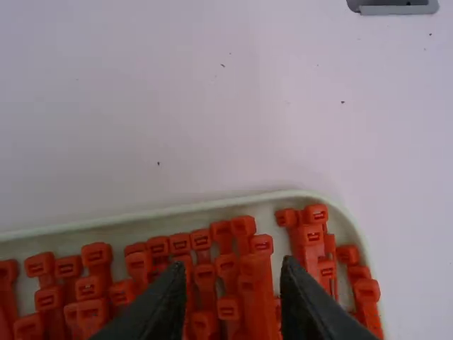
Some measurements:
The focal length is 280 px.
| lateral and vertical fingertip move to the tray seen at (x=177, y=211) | left 2.5 cm, up 0.4 cm |
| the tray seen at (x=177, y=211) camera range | 12.2 cm |
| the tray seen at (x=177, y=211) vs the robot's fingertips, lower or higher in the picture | higher |
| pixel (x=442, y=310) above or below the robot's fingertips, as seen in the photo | below |
